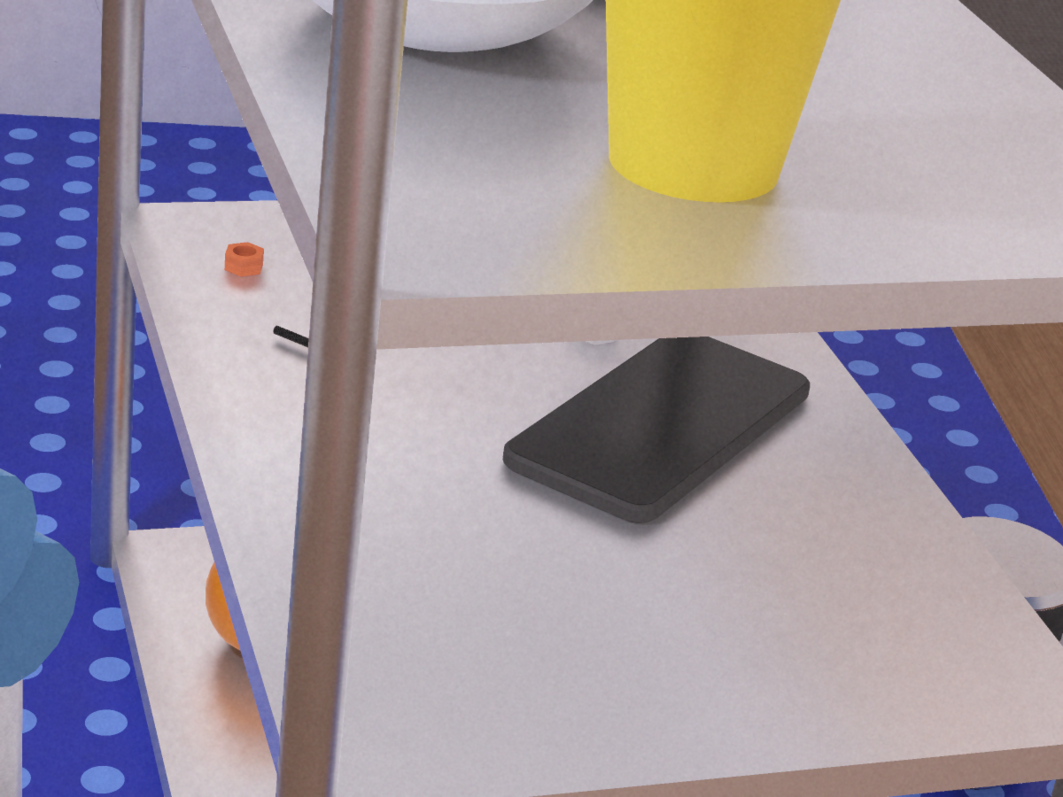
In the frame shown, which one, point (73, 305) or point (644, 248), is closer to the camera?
point (644, 248)

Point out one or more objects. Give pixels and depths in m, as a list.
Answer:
- nut (244,259): 1.046 m

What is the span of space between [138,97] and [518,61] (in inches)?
12.12

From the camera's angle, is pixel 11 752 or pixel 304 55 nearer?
pixel 304 55

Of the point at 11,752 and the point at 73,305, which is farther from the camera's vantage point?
the point at 73,305

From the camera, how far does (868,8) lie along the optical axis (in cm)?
90.2

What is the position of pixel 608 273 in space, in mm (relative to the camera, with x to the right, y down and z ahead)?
(22, -36, 680)

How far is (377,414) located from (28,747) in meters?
0.244

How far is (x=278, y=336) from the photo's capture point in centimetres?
100.5

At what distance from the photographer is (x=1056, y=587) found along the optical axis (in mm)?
1065

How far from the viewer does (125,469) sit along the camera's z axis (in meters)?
1.164

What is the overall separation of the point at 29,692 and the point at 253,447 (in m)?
0.241

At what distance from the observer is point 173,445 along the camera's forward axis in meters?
1.297

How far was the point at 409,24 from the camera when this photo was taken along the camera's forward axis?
782 millimetres

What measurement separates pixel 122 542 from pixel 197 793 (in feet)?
0.649

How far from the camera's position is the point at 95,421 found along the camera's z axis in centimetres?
115.1

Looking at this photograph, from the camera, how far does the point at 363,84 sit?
0.606 meters

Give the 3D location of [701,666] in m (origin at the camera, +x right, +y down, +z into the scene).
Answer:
(0.060, 0.094, 0.831)
